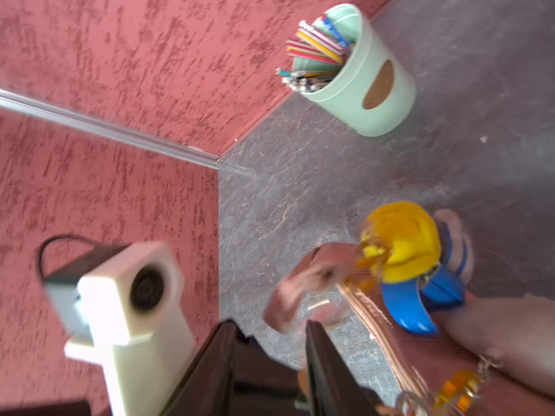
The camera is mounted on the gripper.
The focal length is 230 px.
Need depth of the point at (x=245, y=221) from the camera. roughly 25.5 inches
Need depth of the point at (x=283, y=224) from the camera. roughly 20.9 inches
Need depth of the point at (x=5, y=286) from the camera. roughly 17.9 inches
Need depth of the point at (x=134, y=285) from the camera. roughly 3.8 inches
Need depth of the point at (x=314, y=158) from the camera. roughly 19.2 inches
Need depth of the point at (x=114, y=147) from the camera. roughly 26.0 inches
How far do you reckon the point at (x=5, y=286) is from the point at (x=134, y=285)? roughly 24.7 inches
